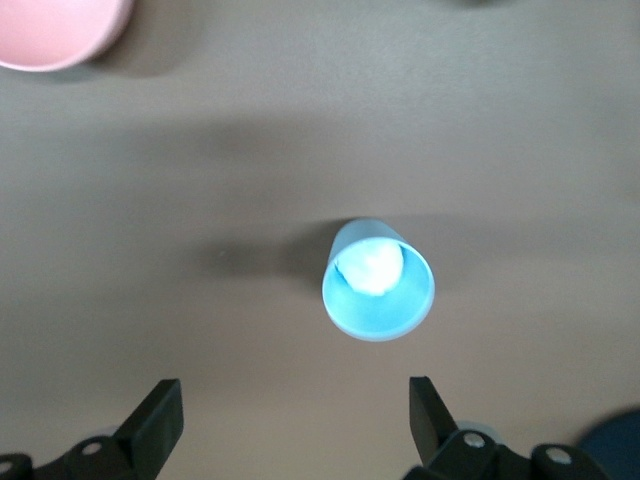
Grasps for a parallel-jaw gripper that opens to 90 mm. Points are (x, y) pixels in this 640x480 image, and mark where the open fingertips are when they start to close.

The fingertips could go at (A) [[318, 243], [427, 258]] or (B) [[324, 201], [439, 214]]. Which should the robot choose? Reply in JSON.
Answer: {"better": "A", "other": "slips"}

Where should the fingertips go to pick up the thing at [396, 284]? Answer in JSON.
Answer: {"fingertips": [[317, 268], [418, 242]]}

